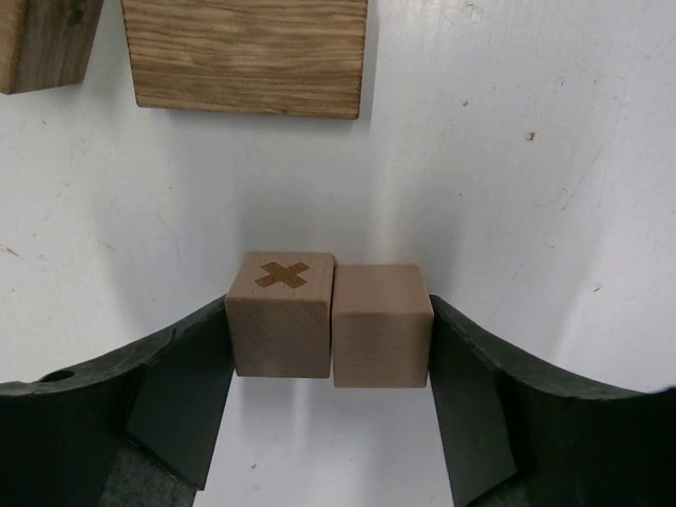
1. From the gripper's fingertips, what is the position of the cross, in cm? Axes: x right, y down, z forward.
-1.3, -1.1, -2.0
